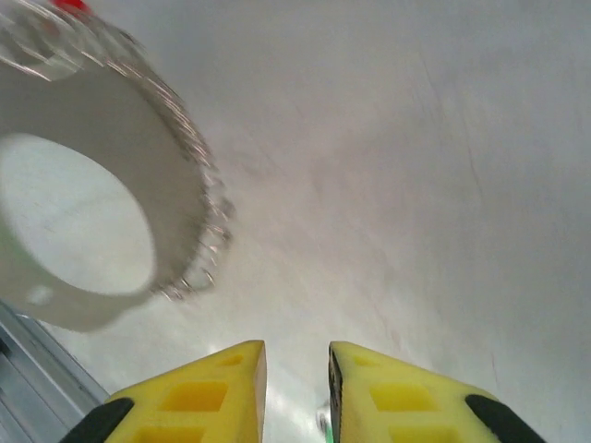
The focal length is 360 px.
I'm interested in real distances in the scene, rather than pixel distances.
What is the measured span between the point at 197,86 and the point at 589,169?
0.924ft

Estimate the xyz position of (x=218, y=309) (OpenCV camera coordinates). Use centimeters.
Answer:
(-5.1, 6.1, 25.4)

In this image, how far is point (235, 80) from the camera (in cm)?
29.5

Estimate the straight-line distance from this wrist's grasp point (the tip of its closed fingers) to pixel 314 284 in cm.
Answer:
13.9

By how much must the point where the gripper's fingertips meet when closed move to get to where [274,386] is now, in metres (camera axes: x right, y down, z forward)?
(-0.012, 0.067, 0.133)

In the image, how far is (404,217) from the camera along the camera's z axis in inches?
8.64

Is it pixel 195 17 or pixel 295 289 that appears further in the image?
pixel 195 17

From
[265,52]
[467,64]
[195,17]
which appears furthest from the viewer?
[195,17]

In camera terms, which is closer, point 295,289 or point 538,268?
point 538,268

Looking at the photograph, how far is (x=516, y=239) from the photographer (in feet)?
0.637

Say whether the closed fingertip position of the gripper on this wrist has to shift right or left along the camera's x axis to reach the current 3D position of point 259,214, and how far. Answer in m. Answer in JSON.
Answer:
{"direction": "left", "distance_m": 0.024}

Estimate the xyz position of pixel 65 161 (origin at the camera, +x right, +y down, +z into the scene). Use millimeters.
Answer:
(-224, -61, 357)

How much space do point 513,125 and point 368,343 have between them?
15.2 cm

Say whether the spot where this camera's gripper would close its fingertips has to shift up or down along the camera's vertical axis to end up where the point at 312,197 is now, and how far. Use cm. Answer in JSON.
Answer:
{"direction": "up", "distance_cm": 5.2}

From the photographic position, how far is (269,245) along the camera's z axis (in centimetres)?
25.0

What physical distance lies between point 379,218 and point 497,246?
0.067 m

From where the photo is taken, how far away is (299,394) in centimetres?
21.9

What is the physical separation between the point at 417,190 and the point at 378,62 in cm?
9.8

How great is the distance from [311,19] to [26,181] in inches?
12.85

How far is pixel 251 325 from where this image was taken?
9.50 inches

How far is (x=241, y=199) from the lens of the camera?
26.7 centimetres

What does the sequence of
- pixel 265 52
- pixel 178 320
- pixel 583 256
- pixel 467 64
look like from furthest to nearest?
pixel 265 52 > pixel 178 320 > pixel 467 64 > pixel 583 256

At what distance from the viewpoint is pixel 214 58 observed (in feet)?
1.018

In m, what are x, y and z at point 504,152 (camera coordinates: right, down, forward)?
(0.122, -0.040, 0.206)

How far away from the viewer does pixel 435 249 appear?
8.22 inches

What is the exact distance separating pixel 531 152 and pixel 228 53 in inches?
9.40

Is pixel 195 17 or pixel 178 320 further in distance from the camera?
pixel 195 17
